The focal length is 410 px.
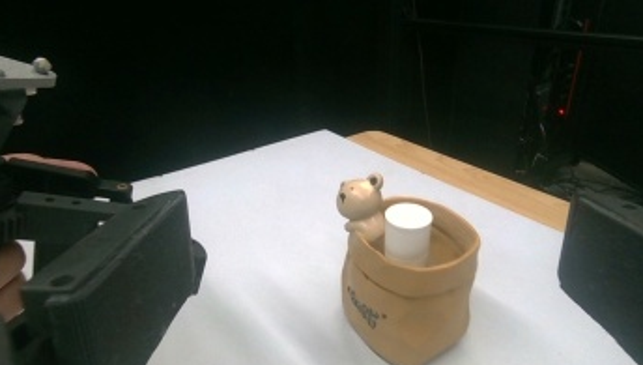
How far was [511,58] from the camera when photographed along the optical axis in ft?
4.516

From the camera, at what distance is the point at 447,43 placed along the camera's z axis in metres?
1.332

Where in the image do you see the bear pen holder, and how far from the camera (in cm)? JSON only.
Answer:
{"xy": [410, 292], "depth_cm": 21.3}

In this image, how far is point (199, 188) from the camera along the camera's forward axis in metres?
0.467

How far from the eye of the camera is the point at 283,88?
50.61 inches

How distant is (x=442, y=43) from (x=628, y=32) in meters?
0.889

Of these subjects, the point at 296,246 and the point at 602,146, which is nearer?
the point at 296,246

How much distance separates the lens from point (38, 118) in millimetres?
950

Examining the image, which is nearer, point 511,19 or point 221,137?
point 221,137

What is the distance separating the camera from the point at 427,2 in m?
1.326

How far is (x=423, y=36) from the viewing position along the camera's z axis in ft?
4.577

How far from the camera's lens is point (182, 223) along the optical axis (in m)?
0.086

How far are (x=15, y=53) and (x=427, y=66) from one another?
1.181 metres

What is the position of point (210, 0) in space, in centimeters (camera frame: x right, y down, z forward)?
(-29.5, -48.3, 108.4)

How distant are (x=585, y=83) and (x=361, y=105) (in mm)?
1094

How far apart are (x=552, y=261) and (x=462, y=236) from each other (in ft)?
0.445

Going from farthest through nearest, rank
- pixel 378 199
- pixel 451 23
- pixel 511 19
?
1. pixel 511 19
2. pixel 451 23
3. pixel 378 199

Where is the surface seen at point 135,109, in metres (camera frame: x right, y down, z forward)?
(-0.483, -0.190, 1.065)
